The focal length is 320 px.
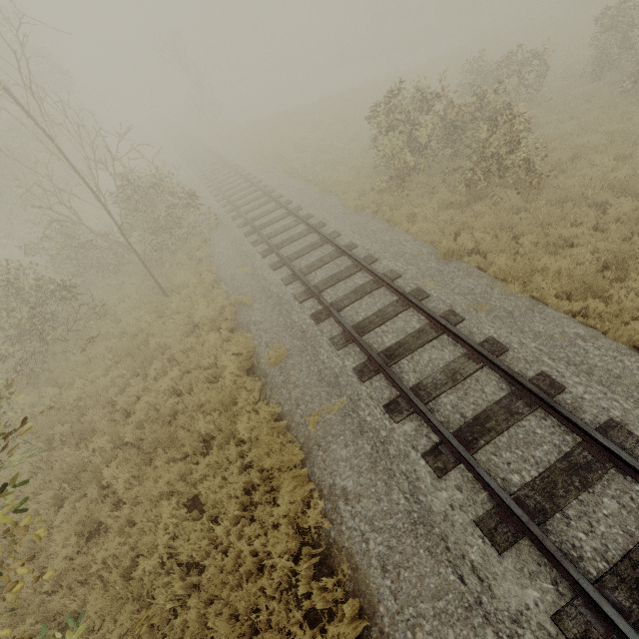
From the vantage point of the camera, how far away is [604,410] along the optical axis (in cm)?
468

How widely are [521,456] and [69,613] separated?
7.57 m

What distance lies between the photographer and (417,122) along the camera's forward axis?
11.0 meters

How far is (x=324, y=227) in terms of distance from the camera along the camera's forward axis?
36.2ft

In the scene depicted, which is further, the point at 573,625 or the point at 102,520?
the point at 102,520

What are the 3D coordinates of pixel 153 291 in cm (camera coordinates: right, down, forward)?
(-576, -99, 1107)

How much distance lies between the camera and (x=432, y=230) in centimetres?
945

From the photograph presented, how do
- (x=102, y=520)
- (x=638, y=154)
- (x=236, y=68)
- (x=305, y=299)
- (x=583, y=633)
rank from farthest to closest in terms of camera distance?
(x=236, y=68), (x=638, y=154), (x=305, y=299), (x=102, y=520), (x=583, y=633)

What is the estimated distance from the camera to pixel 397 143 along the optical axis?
1077 cm

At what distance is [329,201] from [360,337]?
801 centimetres

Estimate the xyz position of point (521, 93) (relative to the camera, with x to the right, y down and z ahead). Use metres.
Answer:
(8.33, -9.32, 13.16)

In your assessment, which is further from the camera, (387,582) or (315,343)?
(315,343)

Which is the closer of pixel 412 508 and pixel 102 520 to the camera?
pixel 412 508

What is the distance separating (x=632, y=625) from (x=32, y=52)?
3495 cm

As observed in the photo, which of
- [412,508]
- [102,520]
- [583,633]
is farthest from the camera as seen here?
[102,520]

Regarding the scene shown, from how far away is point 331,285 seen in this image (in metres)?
8.54

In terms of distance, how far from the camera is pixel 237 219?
13727mm

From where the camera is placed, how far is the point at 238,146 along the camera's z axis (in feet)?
82.5

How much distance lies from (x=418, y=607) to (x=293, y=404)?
3582 mm

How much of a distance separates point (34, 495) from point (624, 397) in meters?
11.7

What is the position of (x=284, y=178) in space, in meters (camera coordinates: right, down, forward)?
(-1.82, -7.27, 16.44)

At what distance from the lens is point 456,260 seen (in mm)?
8273
